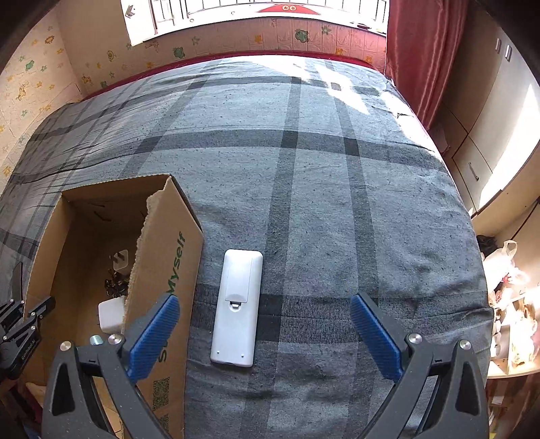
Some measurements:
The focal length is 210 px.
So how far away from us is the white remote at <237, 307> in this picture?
about 0.209 m

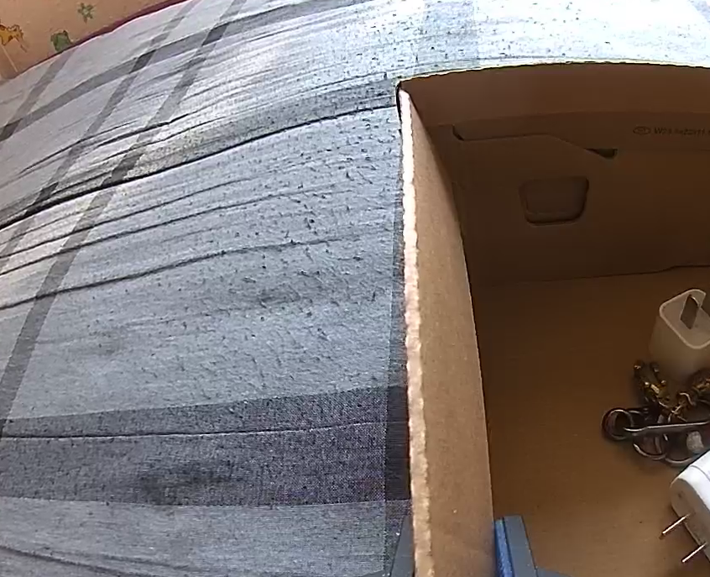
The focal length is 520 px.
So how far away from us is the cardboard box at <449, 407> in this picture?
about 0.108 m

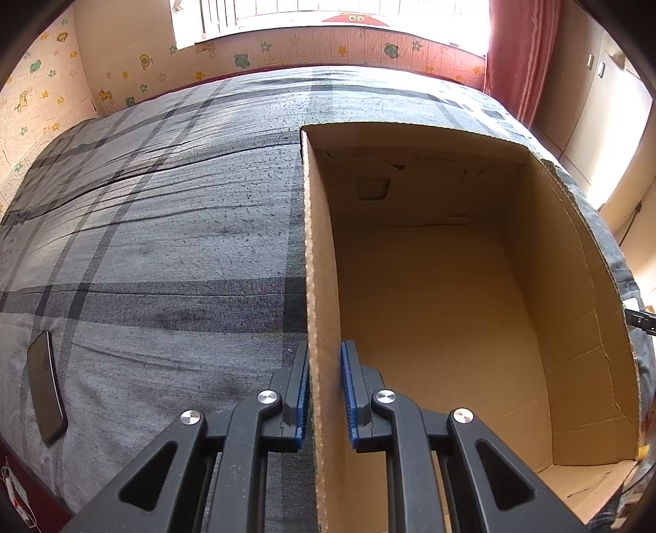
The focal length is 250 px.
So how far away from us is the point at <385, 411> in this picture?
about 0.074 m

